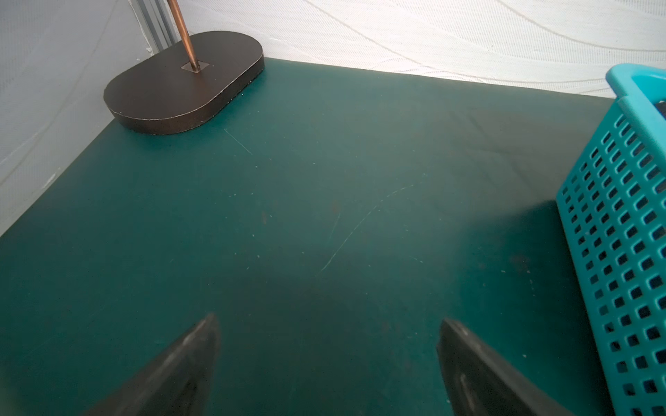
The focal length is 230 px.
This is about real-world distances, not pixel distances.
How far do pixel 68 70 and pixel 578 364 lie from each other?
0.53 m

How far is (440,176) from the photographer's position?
243 mm

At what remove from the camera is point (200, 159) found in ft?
0.77

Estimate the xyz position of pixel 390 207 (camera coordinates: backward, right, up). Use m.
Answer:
(-0.215, 0.054, -0.003)

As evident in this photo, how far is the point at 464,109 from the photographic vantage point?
321mm

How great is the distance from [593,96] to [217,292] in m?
0.58

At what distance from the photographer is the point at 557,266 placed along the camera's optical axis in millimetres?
191

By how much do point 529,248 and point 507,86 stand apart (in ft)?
0.96

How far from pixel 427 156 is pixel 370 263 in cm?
14.4

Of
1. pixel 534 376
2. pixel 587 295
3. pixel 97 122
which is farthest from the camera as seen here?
pixel 97 122

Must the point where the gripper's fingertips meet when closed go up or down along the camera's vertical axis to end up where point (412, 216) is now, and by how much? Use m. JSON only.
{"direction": "up", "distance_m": 0.041}

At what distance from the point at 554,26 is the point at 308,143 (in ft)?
1.21

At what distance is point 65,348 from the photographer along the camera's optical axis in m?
0.14

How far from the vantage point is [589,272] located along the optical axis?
0.17 metres

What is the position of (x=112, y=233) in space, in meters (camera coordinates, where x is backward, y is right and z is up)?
(-0.182, -0.171, -0.021)

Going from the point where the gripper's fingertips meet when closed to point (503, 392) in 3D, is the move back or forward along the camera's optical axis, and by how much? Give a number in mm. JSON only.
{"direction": "back", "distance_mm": 30}

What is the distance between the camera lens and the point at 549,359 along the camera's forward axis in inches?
5.95

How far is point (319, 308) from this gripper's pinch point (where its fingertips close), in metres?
0.07

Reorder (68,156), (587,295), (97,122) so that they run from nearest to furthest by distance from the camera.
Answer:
1. (587,295)
2. (68,156)
3. (97,122)

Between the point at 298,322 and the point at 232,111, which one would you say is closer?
the point at 298,322

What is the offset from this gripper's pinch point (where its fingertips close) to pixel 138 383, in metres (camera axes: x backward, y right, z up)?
(0.034, -0.051, 0.006)

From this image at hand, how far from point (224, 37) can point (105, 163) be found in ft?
0.82

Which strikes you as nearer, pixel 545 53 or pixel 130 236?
pixel 130 236

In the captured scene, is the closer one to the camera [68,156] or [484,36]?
[68,156]

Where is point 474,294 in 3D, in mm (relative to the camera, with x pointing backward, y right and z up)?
(-173, 106, -63)

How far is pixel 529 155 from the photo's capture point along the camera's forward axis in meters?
0.27

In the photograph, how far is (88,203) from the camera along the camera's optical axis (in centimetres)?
19.6
